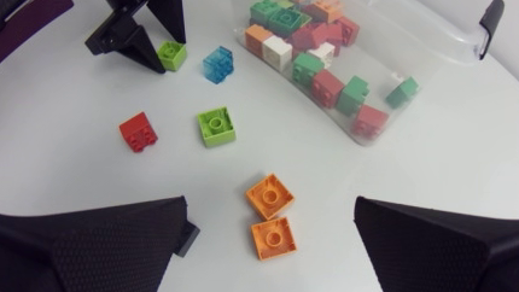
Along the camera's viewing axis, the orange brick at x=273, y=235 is 22 cm out.
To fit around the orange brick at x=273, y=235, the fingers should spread 3 cm.
